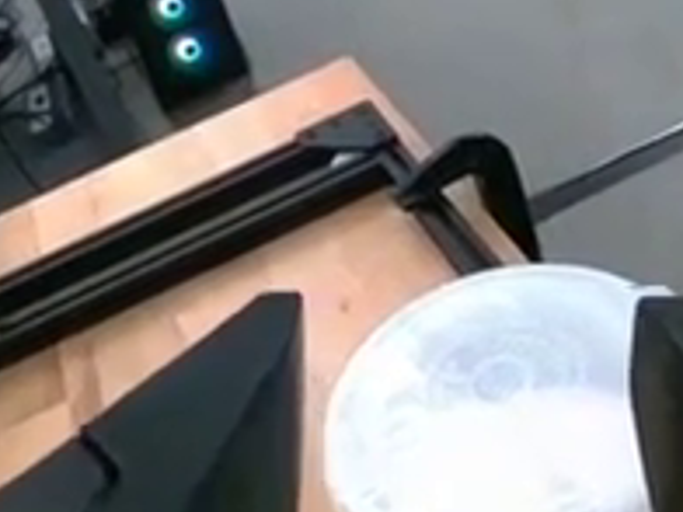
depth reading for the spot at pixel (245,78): 285 cm.
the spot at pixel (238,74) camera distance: 285 cm.
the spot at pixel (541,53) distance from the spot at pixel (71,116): 106 cm.
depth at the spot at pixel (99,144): 240 cm.
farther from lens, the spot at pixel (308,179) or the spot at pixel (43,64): The spot at pixel (43,64).
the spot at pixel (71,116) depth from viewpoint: 251 cm.
